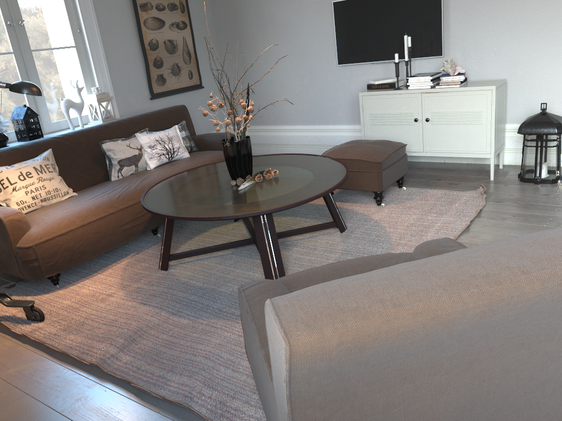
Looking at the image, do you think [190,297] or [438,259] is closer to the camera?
[438,259]

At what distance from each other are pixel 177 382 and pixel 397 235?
1.74 meters

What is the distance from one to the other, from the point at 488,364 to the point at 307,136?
175 inches

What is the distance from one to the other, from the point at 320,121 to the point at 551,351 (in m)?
4.34

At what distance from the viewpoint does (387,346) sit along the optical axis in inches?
37.6

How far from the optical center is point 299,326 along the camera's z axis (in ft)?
3.06

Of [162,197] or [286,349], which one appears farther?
[162,197]

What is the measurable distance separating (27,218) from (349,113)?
10.6ft

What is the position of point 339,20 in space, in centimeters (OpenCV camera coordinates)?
(57, -183, 474)

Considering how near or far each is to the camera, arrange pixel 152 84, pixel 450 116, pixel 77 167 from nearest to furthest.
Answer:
1. pixel 77 167
2. pixel 450 116
3. pixel 152 84

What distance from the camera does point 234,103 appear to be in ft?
9.74

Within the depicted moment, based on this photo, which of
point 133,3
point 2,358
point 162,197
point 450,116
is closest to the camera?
point 2,358

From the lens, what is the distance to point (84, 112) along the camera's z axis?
446 centimetres

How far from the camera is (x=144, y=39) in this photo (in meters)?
4.82

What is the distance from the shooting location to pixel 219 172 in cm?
333

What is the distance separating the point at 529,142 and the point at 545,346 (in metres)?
3.00

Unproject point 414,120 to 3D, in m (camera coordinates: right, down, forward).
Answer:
(1.13, -0.74, 4.13)

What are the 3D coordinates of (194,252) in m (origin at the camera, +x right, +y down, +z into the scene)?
(-0.56, 0.29, 3.13)

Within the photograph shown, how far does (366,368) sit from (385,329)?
0.11m

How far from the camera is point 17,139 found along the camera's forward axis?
155 inches

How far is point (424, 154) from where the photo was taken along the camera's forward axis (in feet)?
13.8

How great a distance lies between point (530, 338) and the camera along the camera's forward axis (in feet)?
3.61

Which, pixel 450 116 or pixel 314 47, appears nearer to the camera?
pixel 450 116
